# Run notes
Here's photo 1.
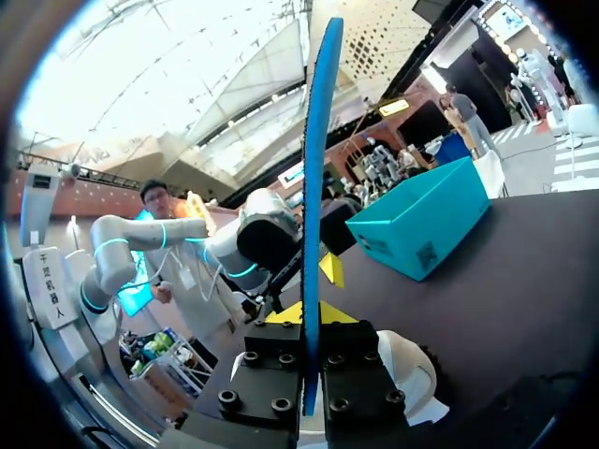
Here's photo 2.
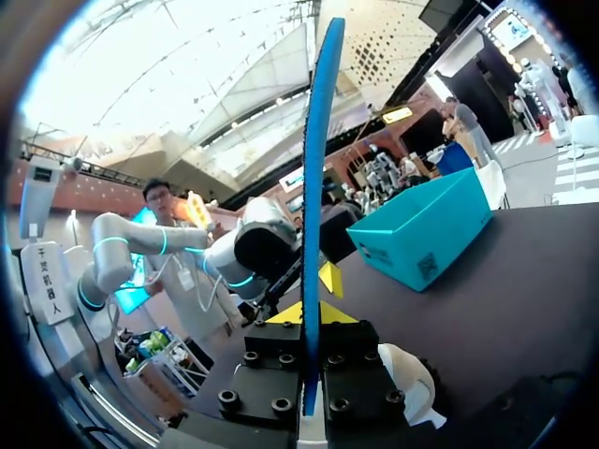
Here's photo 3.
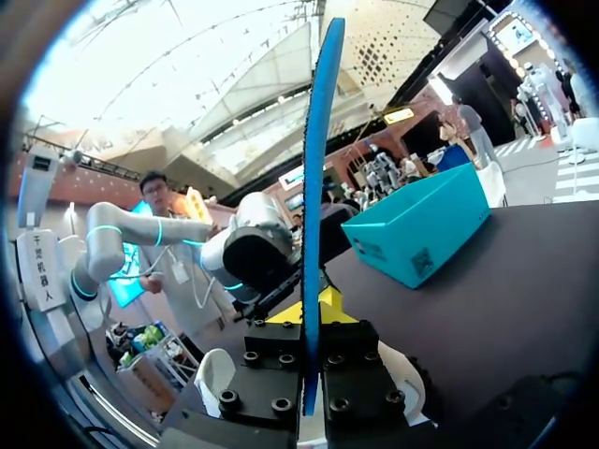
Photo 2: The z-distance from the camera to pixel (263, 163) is 7.08 meters.
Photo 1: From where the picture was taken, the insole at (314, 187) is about 0.07 meters away.
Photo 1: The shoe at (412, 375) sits 0.10 meters from the camera.
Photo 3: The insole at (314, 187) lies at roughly 0.07 meters from the camera.
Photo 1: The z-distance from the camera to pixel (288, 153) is 7.26 meters.
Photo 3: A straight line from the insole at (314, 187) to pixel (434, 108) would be 7.36 meters long.
